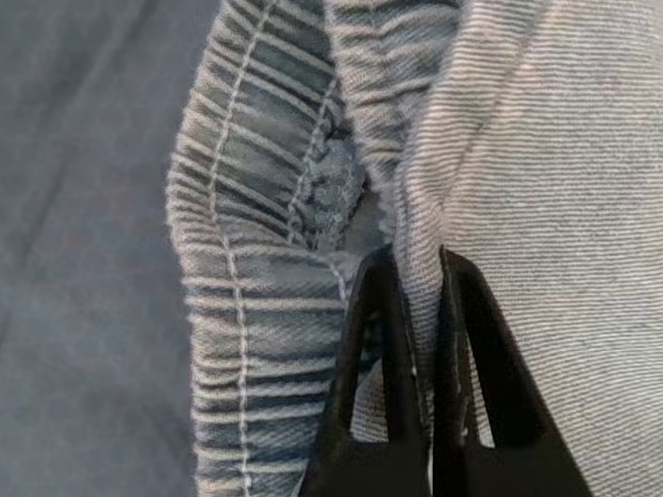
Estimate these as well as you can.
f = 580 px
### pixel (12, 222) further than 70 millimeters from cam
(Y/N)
Y

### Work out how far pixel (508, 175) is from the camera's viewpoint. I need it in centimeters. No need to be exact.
Roughly 15 centimeters.

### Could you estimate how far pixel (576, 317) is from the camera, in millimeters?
Its depth is about 150 millimeters.

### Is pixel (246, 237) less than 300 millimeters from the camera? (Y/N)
Y

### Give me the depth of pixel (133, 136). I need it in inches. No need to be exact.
It's 6 inches away.

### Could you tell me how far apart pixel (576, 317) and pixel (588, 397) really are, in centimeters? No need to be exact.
It comes to 2 centimeters.

